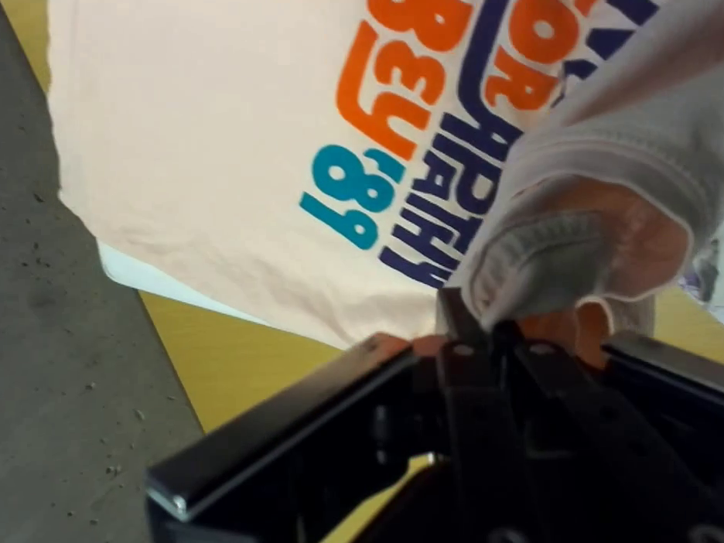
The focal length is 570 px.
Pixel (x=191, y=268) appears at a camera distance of 41.9 cm.
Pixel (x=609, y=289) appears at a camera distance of 15.4 cm.
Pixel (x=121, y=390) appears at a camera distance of 66.1 cm.
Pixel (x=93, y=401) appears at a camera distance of 63.0 cm.
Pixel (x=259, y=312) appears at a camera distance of 41.7 cm.
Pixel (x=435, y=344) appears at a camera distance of 14.1 cm.
